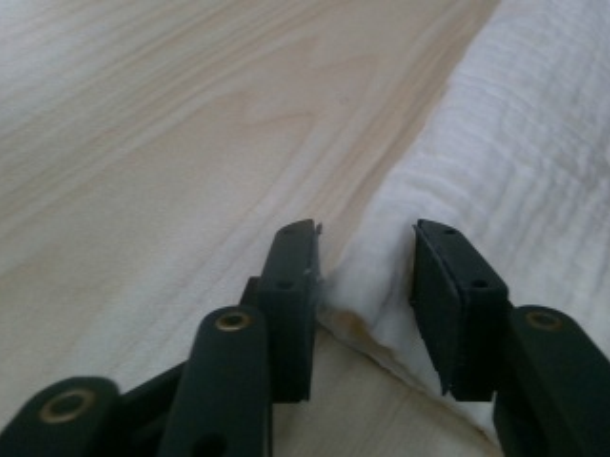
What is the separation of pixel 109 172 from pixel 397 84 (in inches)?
4.12

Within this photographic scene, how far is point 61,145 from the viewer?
0.120 meters

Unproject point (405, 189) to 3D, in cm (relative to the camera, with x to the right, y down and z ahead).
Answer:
(2.6, -1.0, 10.6)

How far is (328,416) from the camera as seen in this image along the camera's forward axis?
3.98 inches

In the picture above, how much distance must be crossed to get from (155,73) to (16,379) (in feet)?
0.314

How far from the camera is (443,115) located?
14.0 cm

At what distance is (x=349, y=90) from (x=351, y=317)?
0.093 m

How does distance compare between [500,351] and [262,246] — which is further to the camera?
[262,246]

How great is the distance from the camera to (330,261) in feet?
0.337

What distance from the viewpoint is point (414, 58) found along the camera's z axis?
0.164 meters

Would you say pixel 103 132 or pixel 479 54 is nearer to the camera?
pixel 103 132

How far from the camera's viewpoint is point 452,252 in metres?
0.081

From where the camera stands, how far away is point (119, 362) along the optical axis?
0.099 metres

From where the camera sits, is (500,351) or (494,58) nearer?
(500,351)

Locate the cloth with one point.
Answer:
[591,172]

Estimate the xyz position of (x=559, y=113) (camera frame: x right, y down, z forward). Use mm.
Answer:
(124, -56, 195)

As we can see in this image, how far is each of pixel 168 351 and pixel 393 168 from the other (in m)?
0.085

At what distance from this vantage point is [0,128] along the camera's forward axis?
11.9 centimetres
